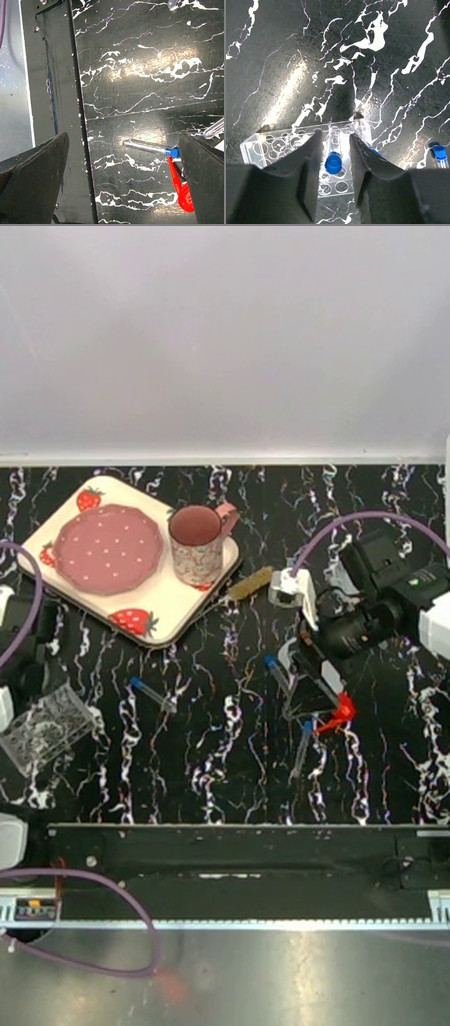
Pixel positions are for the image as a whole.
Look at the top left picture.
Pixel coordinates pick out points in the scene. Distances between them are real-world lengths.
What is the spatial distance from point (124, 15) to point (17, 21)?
260mm

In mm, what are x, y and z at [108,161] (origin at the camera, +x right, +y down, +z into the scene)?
(-4, 82, 318)

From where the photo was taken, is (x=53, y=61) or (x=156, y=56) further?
(x=53, y=61)

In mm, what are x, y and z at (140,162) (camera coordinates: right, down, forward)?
(44, 79, 291)

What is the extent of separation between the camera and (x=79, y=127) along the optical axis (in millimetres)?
345

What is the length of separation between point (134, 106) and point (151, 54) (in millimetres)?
83

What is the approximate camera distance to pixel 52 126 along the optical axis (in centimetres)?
37.5

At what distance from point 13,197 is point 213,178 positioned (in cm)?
8.8

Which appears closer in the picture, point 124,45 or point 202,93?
point 202,93

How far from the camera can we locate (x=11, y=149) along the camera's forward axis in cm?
43.3

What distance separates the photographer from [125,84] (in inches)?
11.99

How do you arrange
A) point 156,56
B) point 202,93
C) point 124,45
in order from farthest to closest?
1. point 124,45
2. point 156,56
3. point 202,93

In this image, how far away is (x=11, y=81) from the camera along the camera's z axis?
436 mm

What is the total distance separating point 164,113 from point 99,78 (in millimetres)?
127

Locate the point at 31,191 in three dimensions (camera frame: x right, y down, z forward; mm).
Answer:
(-38, 37, 92)

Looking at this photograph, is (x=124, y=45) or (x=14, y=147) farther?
(x=14, y=147)

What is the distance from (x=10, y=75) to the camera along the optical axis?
1.435ft

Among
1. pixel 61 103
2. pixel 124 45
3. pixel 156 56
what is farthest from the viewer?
pixel 61 103

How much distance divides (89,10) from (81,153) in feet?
0.839

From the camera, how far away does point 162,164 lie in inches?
10.78

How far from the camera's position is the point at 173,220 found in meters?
0.265

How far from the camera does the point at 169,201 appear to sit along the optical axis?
0.268m

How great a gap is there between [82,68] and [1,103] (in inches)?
9.19
